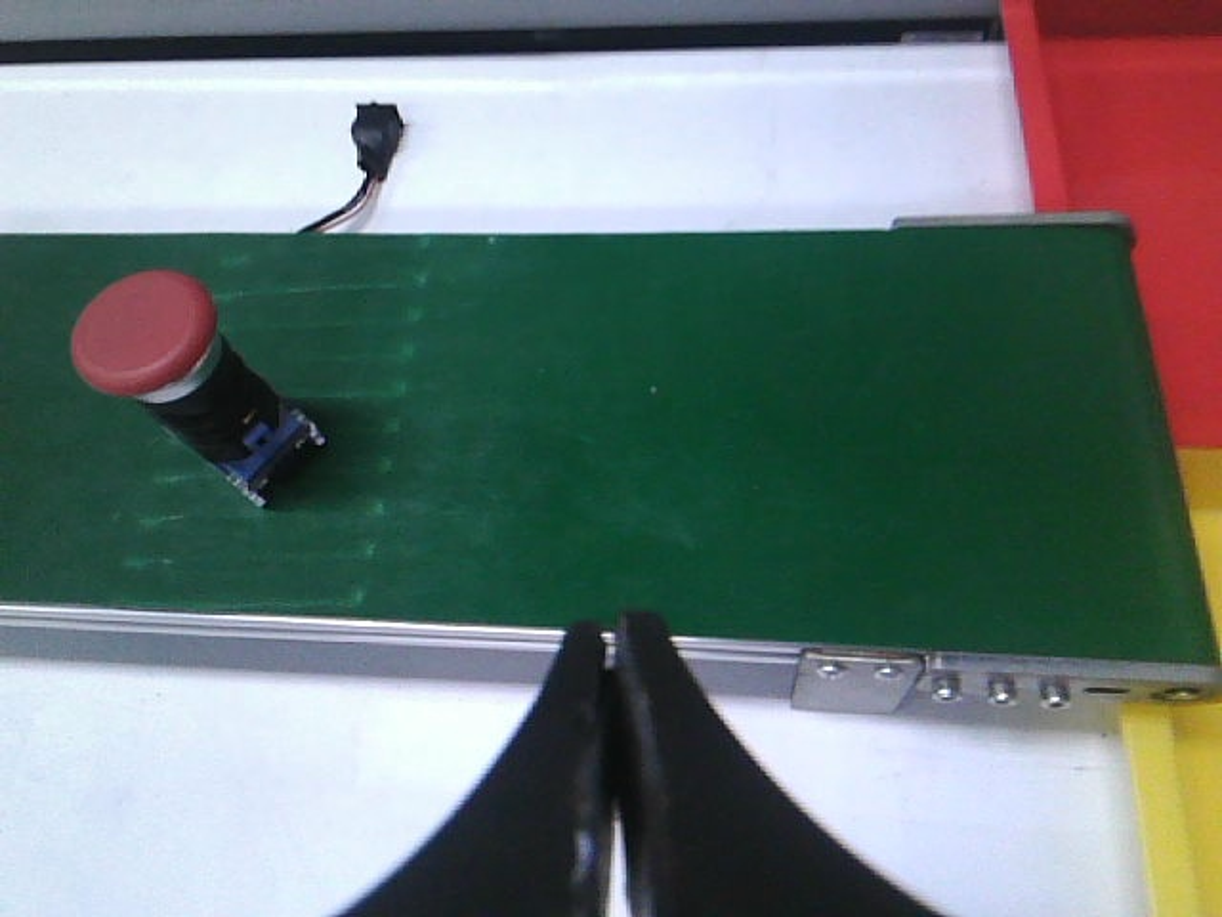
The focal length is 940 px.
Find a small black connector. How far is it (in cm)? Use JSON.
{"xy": [379, 125], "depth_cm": 45.6}
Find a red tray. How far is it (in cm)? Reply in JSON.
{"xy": [1117, 81], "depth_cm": 43.6}
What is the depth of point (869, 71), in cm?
45.7
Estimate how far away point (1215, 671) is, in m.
0.248
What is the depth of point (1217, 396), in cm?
35.6
